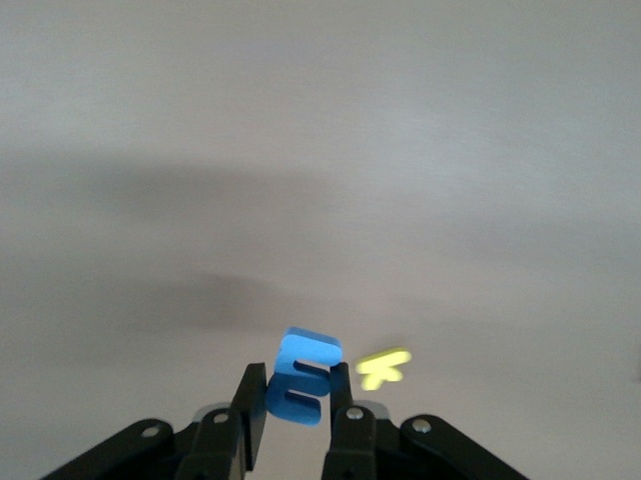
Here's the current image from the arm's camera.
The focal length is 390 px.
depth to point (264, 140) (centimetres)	23.9
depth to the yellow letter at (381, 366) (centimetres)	26.5
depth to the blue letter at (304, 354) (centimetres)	14.2
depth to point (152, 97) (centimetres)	23.1
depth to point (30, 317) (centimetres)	25.3
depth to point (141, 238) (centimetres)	24.7
